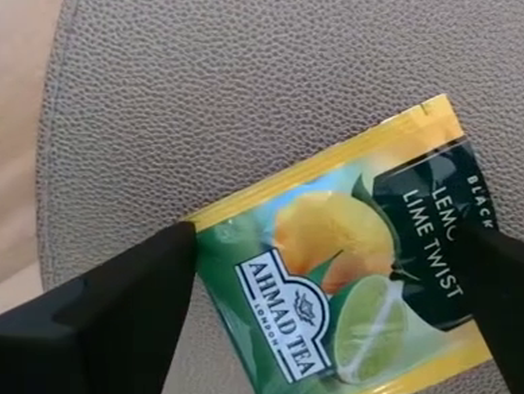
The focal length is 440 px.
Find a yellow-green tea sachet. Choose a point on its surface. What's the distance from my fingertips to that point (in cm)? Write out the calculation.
Where the fingertips would meet: pixel (329, 243), depth ≈ 11.0 cm
Yellow-green tea sachet: pixel (326, 273), depth ≈ 10.7 cm
Forward = object depth - fingertip depth = 10.7 - 11.0 = -0.3 cm
Right of the fingertips ≈ -0.1 cm
Down from the fingertips ≈ 0.7 cm
Distance = √(forward² + right² + down²) = √((-0.3)² + (-0.1)² + 0.7²) = 0.8 cm
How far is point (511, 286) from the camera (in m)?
0.08
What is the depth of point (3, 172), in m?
0.11
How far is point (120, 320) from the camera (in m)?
0.07
